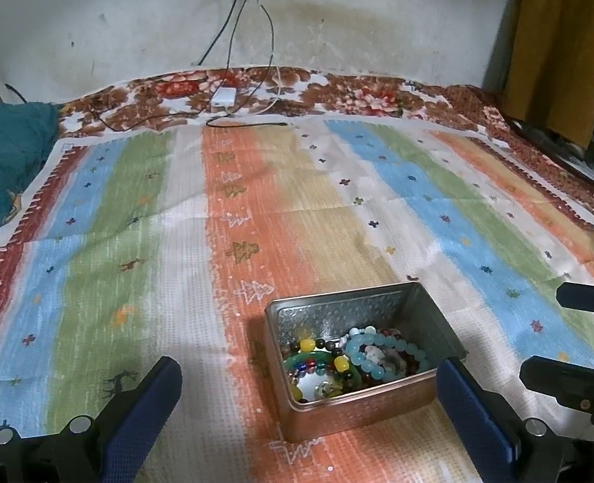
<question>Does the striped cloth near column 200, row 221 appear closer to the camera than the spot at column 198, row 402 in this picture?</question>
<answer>Nope</answer>
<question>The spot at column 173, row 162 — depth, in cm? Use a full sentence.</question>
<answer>The camera is separated from the spot at column 173, row 162 by 56.6 centimetres.</answer>
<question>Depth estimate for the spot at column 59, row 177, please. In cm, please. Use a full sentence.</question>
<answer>The estimated depth of the spot at column 59, row 177 from the camera is 52.4 centimetres.</answer>
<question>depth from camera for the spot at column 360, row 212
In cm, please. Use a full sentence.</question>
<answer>From the viewpoint of this photo, the spot at column 360, row 212 is 47.3 centimetres away.</answer>
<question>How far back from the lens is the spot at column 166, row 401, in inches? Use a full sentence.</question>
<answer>From where the picture was taken, the spot at column 166, row 401 is about 3.6 inches away.</answer>
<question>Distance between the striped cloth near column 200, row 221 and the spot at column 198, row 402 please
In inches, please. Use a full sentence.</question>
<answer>distance from the striped cloth near column 200, row 221 to the spot at column 198, row 402 is roughly 10.3 inches</answer>
